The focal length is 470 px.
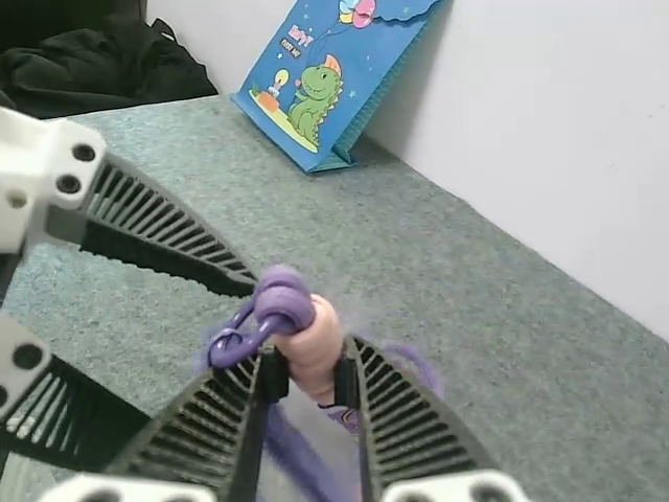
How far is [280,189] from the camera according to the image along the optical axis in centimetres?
55.1

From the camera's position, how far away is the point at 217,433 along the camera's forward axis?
0.089m

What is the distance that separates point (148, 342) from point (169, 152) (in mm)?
286

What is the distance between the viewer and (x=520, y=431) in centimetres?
36.2

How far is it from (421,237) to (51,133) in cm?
42.6

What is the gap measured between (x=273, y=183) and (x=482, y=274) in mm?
259

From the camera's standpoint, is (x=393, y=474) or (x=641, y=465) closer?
(x=393, y=474)

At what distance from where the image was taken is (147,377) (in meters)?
0.343

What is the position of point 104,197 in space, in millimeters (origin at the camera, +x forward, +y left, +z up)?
(145, 74, 17)

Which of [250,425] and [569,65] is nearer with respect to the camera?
[250,425]

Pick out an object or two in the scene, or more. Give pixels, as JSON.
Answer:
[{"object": "pouch charm", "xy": [297, 319]}]

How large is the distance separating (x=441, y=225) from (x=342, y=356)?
1.489ft

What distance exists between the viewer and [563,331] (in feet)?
1.487

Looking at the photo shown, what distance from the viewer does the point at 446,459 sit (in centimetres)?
8.3

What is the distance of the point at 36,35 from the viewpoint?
1.099 meters

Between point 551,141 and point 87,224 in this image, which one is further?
point 551,141

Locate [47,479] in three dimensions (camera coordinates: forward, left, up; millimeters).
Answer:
(278, 176, -135)

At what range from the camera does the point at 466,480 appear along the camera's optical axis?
0.076m
